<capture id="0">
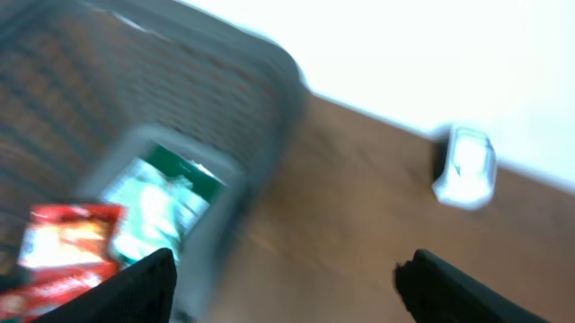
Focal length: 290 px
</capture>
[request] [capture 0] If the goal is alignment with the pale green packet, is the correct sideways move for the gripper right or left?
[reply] left
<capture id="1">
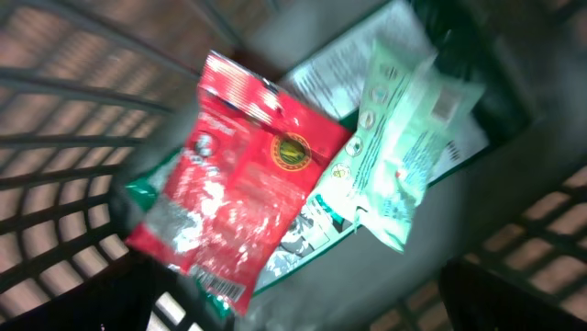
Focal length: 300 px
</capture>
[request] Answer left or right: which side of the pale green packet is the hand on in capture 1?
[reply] left
